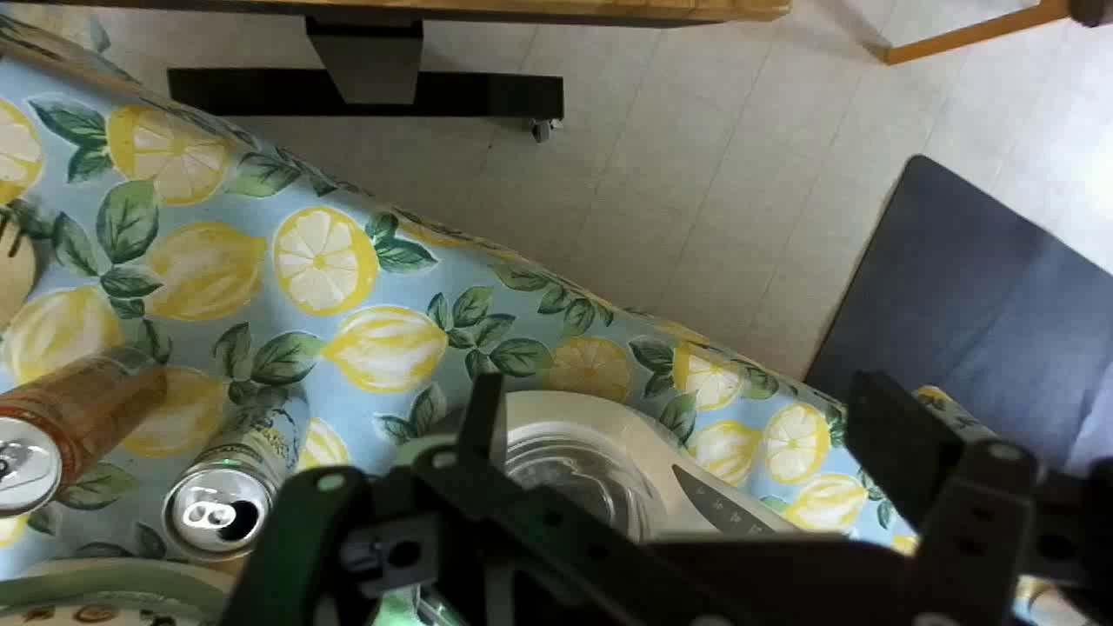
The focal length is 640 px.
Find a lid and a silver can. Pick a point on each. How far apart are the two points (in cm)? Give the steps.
Lid: at (29, 450), depth: about 31.5 cm
Silver can: at (218, 502), depth: about 34.0 cm
Gap across the image: about 8.6 cm
Depth gap = 34.0 - 31.5 = 2.5 cm
Distance = sqrt(gap across the image^2 + depth gap^2) = sqrt(8.6^2 + 2.5^2) = 9.0 cm
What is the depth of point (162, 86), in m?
1.070
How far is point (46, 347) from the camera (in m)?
0.440
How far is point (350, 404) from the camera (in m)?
0.498
